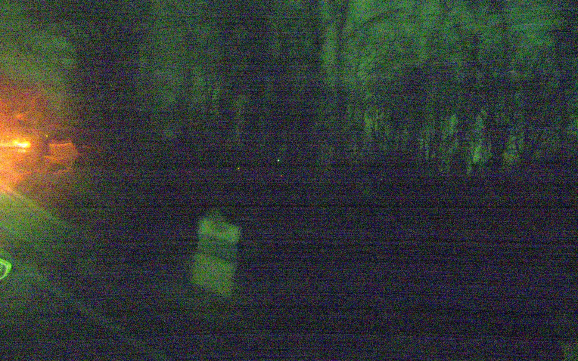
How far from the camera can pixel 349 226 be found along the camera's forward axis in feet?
21.2

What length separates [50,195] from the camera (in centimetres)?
1175

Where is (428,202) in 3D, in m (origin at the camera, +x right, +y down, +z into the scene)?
(4.89, 0.48, 10.52)

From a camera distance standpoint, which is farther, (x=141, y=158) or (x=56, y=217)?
(x=141, y=158)

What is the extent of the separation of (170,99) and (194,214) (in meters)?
7.55

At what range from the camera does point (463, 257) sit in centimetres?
504

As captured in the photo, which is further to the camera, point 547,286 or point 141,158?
point 141,158

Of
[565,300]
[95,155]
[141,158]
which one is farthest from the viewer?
[95,155]

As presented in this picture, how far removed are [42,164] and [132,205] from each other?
14560mm

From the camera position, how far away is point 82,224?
713 cm

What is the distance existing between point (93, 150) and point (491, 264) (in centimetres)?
1462

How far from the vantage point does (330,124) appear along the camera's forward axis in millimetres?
8221

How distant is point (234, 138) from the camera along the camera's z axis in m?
14.6

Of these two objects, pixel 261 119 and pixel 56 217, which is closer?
pixel 56 217

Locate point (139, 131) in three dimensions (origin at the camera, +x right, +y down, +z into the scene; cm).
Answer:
(-482, -174, 949)

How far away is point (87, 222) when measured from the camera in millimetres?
7469

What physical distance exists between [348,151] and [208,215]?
4325mm

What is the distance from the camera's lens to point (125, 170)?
1010 cm

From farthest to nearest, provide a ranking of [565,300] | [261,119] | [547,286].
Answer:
1. [261,119]
2. [565,300]
3. [547,286]

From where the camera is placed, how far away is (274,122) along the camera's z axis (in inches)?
606

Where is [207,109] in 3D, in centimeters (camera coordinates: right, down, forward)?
(-420, -386, 1513)

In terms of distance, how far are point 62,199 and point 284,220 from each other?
32.0ft

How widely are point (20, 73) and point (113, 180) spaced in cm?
2807
